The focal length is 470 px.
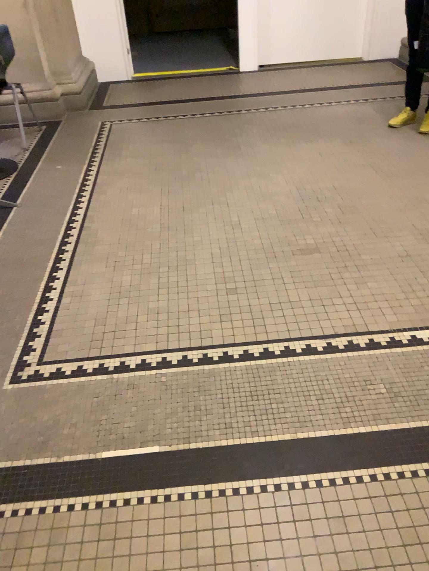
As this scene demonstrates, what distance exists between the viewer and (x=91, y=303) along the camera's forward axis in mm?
2082

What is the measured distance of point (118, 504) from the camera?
1.32 m

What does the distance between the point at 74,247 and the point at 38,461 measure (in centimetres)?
126

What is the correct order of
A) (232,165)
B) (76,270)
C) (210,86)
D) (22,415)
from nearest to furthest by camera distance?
1. (22,415)
2. (76,270)
3. (232,165)
4. (210,86)

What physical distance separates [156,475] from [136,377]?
1.35ft

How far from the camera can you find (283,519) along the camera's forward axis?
1267mm

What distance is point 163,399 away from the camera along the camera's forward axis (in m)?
1.63

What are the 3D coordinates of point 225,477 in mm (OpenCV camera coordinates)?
(35, 575, 1371)

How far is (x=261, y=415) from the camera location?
1554mm

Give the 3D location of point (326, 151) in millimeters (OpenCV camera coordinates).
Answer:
(786, -892, 3299)

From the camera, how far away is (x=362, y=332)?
182 cm

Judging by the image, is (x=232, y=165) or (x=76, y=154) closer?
(x=232, y=165)

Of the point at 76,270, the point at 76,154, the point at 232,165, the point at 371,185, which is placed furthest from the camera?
the point at 76,154

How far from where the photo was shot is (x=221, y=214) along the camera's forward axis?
266 cm

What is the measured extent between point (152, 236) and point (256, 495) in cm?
152

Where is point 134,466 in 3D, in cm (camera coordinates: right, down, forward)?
(-24, 56, 142)

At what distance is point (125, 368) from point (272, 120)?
2830mm

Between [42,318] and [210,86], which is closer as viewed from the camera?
[42,318]

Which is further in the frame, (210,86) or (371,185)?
(210,86)

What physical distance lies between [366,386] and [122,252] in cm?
136

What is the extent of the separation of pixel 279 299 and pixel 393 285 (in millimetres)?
501

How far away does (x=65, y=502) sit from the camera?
1.34 metres

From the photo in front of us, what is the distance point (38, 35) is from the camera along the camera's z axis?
158 inches
